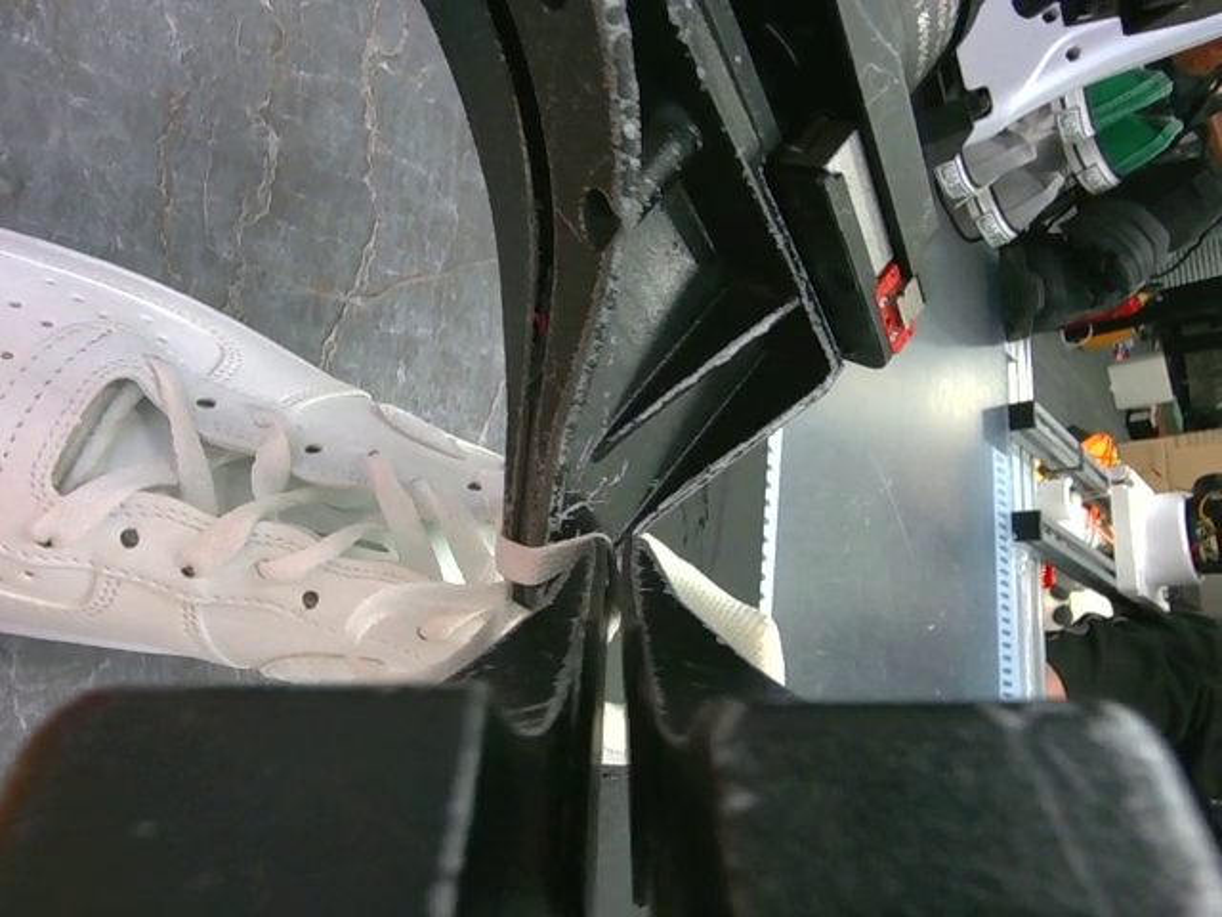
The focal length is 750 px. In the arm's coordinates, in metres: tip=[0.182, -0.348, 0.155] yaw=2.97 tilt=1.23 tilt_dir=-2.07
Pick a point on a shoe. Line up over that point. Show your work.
Shoe: pixel (218, 505)
Where the gripper would land: (331, 588)
Offset right in the image ≈ -0.057 m
Offset up in the image ≈ 0.013 m
Image right, in the arm's axes = (cos(yaw), sin(yaw)) = (cos(2.97), sin(2.97)) = (-0.985, 0.171)
Image up, in the arm's axes = (-sin(yaw), cos(yaw)) = (-0.171, -0.985)
Move = offset right × image right + offset up × image up = -0.057 × (-0.985, 0.171) + 0.013 × (-0.171, -0.985) = (0.054, -0.023) m
Goal = tip + move = (0.182, -0.348) + (0.054, -0.023) = (0.236, -0.371) m
Distance to move = √(0.054² + (-0.023)²) = 0.059 m
Already lined up (within 0.02 m)? 0.059 ≥ 0.02, so no
